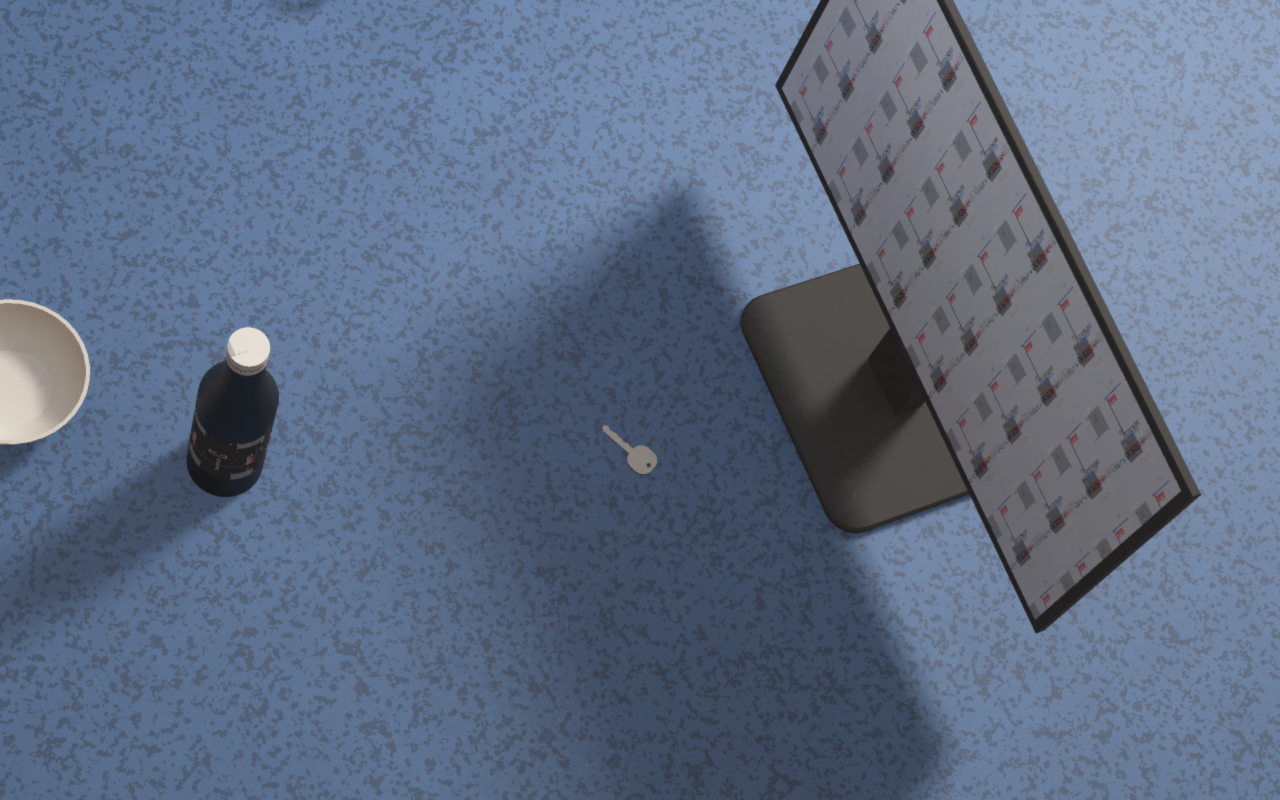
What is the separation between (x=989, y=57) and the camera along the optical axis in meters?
2.46

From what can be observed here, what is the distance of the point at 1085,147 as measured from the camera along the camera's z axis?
96.20 inches

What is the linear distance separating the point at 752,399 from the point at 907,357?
0.14m

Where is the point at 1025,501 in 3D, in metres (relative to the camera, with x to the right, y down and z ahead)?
(0.294, 0.077, 2.097)

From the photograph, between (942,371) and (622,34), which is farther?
(622,34)

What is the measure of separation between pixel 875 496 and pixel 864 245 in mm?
208

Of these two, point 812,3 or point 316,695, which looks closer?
point 316,695

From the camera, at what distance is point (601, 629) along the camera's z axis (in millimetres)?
2177

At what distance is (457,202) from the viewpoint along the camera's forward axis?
229.1 centimetres

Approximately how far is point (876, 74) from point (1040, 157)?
0.36 meters

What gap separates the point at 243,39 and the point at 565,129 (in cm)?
28.1

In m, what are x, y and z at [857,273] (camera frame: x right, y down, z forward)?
(0.185, -0.107, 2.335)

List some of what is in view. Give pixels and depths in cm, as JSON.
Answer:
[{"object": "key", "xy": [634, 454], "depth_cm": 223.6}, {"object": "monitor", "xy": [955, 318], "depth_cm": 211.2}]

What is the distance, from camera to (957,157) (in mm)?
2030

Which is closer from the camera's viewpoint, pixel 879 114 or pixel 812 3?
pixel 879 114

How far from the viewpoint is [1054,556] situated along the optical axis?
6.826 ft

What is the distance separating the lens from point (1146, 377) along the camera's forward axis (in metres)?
2.37

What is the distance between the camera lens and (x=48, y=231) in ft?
7.23
